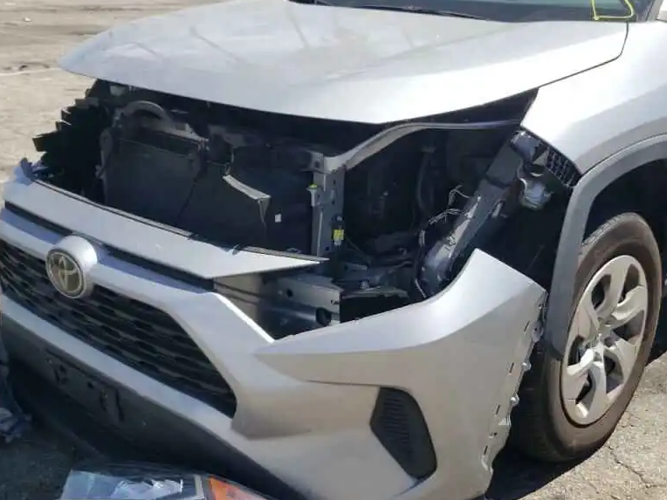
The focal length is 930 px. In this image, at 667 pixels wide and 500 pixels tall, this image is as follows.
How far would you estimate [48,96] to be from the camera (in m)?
9.32

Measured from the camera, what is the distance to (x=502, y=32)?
301 cm

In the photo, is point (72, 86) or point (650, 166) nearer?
point (650, 166)

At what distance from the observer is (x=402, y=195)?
2.69 metres

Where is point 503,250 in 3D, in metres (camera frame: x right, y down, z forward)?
(0.47, 0.00, 2.56)

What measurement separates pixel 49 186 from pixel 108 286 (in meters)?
0.61

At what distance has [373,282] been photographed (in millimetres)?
2546

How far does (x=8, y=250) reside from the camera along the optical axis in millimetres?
3062

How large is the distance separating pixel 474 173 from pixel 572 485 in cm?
111

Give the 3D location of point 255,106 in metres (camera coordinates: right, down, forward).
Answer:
(-0.20, -0.37, 2.44)

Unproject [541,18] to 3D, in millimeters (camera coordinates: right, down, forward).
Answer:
(741, -824, 3256)

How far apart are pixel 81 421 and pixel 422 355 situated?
1.25m

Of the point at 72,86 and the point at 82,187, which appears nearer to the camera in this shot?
the point at 82,187

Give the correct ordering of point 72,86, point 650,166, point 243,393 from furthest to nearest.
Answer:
point 72,86, point 650,166, point 243,393

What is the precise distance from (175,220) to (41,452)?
3.39 feet

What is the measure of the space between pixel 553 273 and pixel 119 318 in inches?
48.0

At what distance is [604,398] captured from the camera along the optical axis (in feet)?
10.1

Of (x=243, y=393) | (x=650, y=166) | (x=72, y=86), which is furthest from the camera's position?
(x=72, y=86)

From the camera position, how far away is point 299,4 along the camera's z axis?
3.82 meters

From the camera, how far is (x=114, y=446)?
9.39 feet

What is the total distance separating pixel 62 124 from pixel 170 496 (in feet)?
4.60

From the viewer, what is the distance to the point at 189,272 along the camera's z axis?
2.41m

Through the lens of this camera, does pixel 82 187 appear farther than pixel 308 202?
Yes
